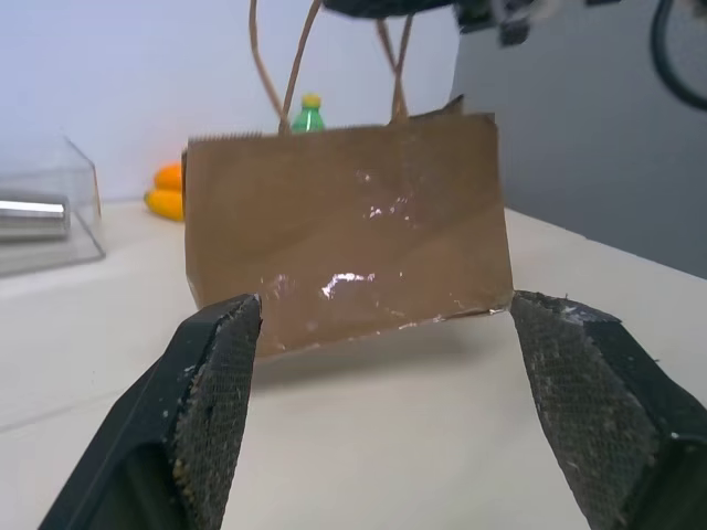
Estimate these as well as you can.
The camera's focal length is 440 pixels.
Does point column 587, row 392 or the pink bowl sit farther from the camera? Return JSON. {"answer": null}
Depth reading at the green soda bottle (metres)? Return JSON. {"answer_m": 0.634}
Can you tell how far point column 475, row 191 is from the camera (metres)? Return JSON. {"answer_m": 0.293}
